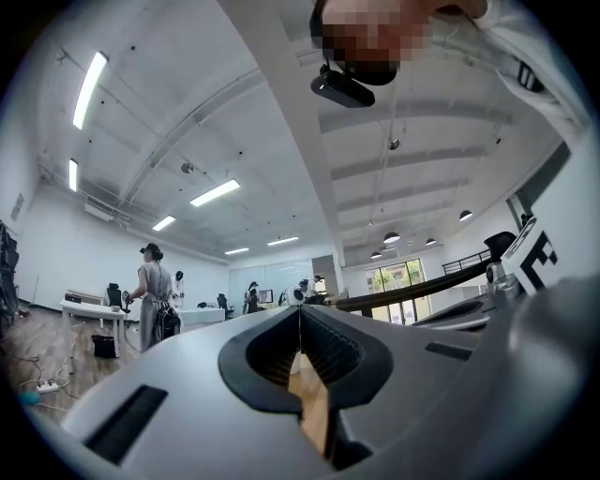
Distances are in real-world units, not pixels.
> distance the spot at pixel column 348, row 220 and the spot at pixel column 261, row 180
12.6 feet
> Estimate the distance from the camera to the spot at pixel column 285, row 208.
14.9 feet
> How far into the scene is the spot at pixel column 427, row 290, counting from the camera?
2.4 feet
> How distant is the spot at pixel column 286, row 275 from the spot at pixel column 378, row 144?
17.2 feet
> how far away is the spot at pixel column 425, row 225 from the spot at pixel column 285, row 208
23.1 feet
